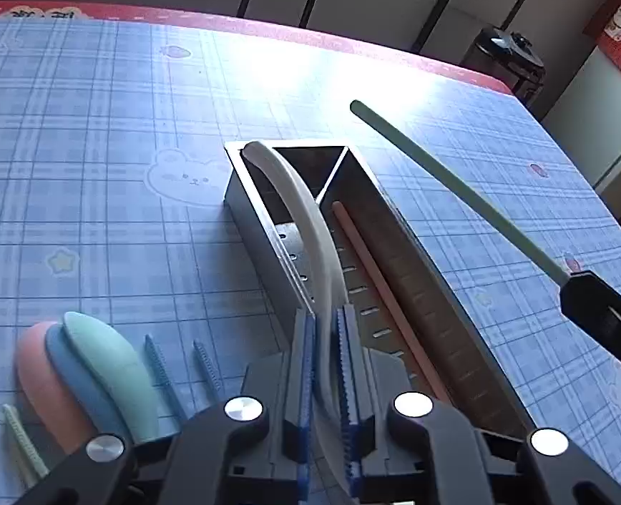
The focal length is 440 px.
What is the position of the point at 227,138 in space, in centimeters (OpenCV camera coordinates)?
(-6.3, -8.6, 32.4)

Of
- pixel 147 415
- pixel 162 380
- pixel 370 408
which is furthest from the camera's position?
pixel 162 380

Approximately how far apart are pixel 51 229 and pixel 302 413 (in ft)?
0.68

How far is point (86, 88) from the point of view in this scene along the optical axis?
11.80 inches

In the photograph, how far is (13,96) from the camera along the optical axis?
0.27 meters

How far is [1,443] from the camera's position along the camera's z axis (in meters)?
0.15

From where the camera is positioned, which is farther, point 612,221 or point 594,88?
point 594,88

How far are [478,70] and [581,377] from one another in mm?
1193

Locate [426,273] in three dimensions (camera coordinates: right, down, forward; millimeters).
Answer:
(68, 13, 256)

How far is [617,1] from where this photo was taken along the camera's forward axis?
4.288 ft

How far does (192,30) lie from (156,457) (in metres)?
0.44

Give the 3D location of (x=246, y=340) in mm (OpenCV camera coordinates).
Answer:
(-34, 47, 230)

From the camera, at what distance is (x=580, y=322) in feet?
0.46

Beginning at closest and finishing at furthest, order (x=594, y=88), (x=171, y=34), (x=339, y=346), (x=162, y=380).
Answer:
1. (x=339, y=346)
2. (x=162, y=380)
3. (x=171, y=34)
4. (x=594, y=88)

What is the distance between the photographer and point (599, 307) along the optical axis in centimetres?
13.6

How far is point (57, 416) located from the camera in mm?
154

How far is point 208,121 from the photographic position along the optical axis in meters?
0.33

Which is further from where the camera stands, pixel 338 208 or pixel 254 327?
pixel 338 208

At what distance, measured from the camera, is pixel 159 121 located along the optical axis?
30.8 cm

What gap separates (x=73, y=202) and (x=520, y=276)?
1.144 ft

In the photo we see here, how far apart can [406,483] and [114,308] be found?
0.18 meters

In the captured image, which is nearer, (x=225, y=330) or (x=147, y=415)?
(x=147, y=415)

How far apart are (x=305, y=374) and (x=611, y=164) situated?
1.90 m
